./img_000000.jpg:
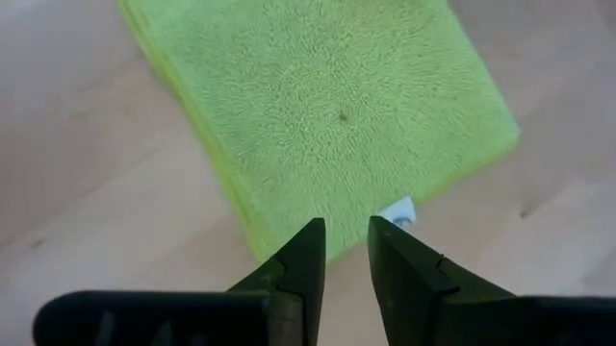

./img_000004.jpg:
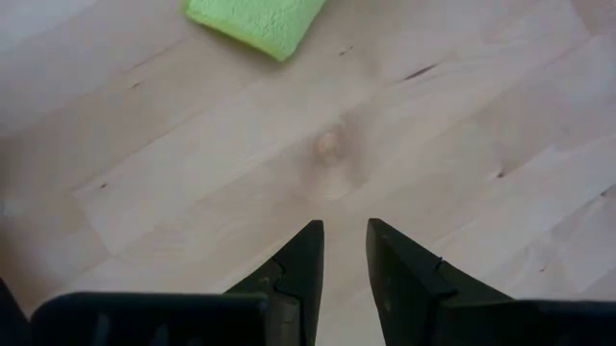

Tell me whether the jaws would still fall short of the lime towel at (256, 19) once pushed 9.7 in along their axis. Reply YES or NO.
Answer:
NO
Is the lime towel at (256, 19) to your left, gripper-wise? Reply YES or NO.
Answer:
YES
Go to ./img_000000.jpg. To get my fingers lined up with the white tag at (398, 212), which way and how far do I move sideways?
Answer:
1.4 in to the right
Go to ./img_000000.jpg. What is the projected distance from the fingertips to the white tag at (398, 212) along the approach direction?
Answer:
2.1 in
